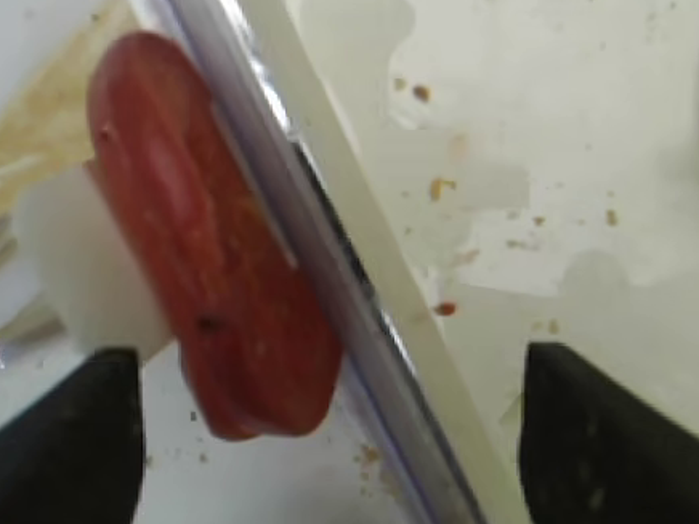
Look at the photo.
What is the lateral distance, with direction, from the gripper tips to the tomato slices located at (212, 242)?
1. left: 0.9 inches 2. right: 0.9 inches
1.
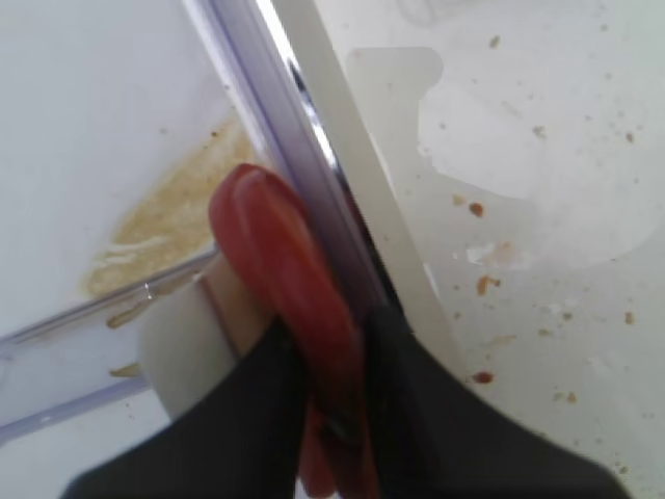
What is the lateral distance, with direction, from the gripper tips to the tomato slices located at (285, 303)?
Left: 0.4 inches.
